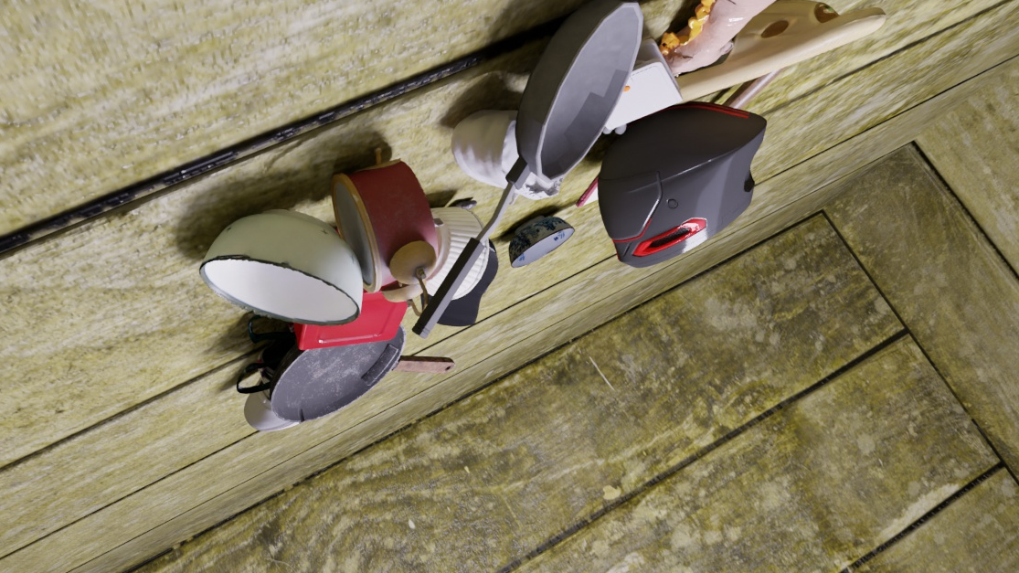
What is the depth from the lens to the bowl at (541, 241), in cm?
131.3
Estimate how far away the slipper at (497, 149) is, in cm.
90.4
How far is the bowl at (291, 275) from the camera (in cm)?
79.1
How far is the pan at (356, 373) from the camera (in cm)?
117.5
